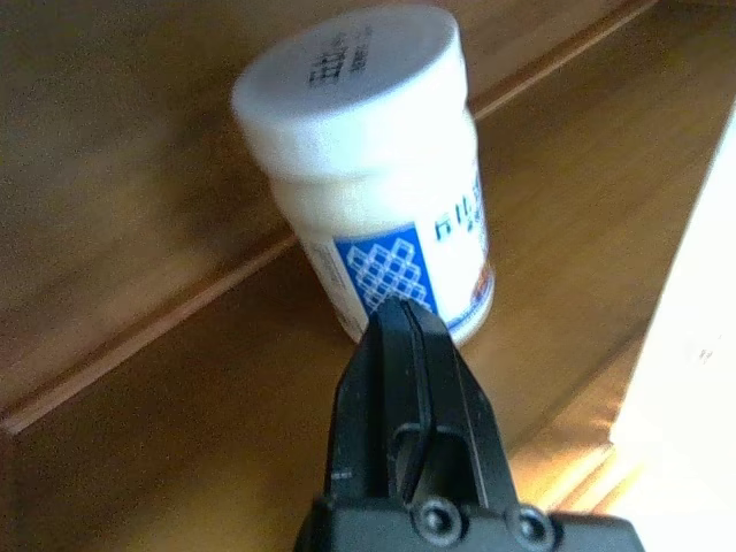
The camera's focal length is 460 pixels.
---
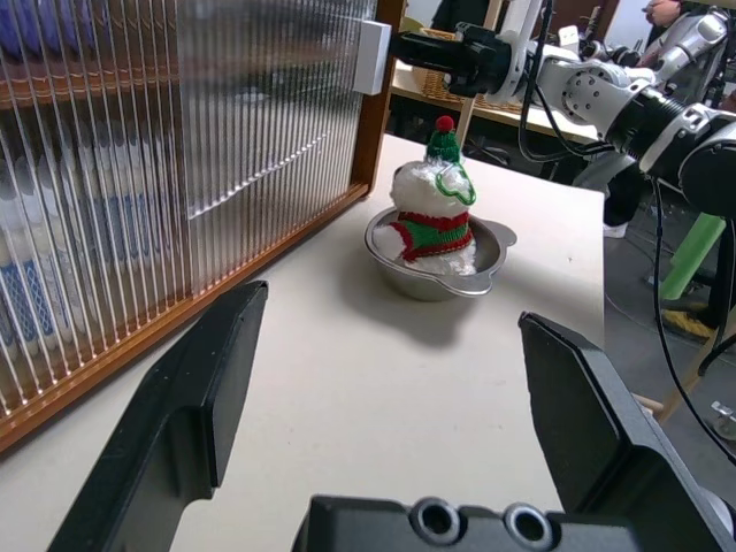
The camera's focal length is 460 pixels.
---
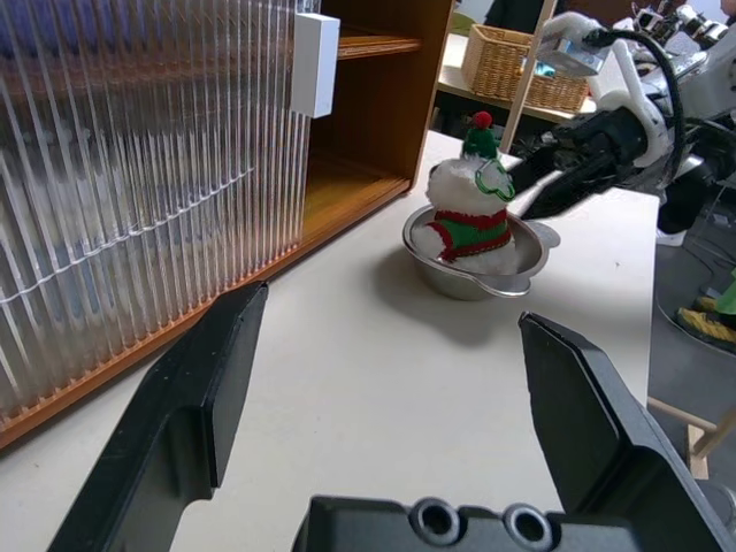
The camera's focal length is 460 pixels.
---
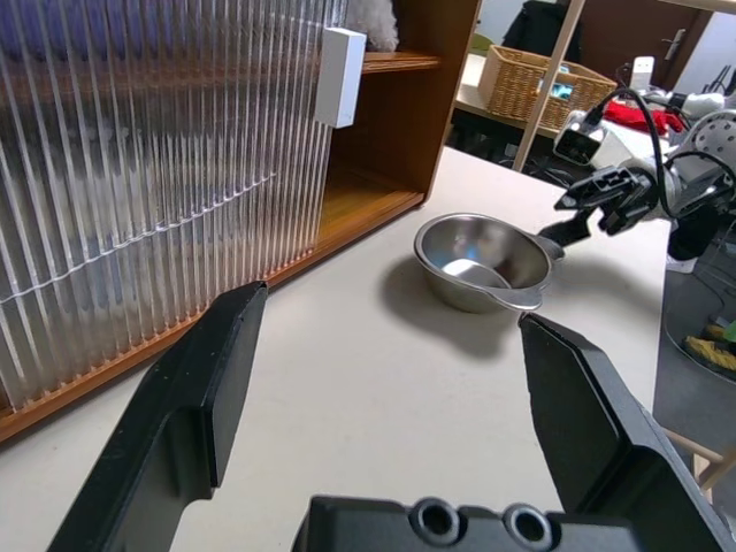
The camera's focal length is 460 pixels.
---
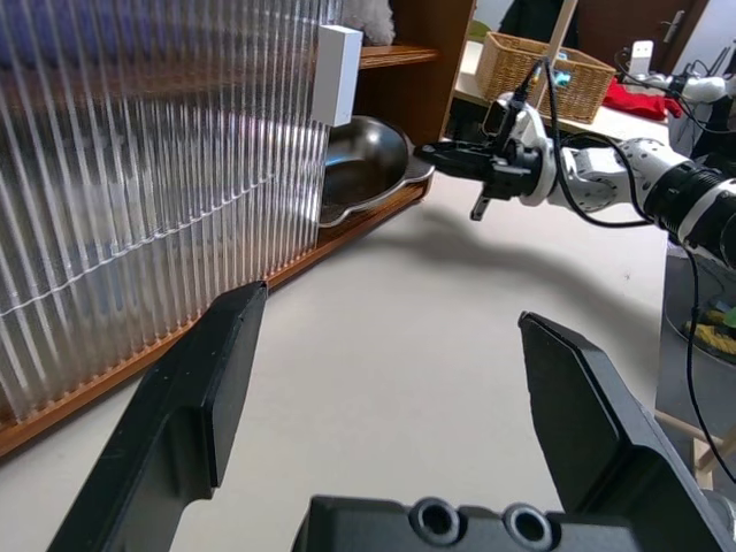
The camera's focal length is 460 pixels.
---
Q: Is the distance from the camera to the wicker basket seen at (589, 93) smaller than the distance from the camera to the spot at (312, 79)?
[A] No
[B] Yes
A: A
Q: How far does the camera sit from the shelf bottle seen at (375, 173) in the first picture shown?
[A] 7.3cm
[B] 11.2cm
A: B
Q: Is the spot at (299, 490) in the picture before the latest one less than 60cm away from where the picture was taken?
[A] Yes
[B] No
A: A
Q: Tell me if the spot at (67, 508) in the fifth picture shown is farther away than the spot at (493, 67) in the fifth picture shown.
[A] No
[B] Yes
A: A
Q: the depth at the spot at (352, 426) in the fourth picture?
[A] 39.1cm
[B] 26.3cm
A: B
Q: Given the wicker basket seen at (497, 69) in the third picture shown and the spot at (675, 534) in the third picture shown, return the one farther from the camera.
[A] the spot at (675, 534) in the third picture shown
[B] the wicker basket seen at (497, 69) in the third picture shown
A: B
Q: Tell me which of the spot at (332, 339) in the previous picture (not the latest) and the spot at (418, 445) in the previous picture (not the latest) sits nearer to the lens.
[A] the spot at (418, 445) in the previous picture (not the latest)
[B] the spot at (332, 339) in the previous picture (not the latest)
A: A
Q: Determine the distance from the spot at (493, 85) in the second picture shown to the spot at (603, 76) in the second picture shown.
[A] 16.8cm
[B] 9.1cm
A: B
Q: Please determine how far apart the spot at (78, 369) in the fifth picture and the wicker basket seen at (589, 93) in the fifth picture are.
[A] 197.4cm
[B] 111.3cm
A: B
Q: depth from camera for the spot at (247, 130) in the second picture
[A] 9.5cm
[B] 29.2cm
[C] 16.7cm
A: B
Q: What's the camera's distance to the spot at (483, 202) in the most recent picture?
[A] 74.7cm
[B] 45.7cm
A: B
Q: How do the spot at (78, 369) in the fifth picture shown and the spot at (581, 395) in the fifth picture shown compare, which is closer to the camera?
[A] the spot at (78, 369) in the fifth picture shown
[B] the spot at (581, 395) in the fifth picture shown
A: B
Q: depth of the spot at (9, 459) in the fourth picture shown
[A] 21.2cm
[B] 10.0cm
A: A
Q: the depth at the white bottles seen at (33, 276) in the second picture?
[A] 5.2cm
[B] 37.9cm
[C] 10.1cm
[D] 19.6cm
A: D
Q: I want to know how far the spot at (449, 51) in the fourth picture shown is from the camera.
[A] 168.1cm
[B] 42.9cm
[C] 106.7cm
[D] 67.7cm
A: B
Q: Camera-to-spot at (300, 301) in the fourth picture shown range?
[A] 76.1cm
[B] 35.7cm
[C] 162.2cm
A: B
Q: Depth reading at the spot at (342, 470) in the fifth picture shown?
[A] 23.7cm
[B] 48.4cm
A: A
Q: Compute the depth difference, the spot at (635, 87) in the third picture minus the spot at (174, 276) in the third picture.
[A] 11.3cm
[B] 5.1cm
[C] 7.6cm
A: B
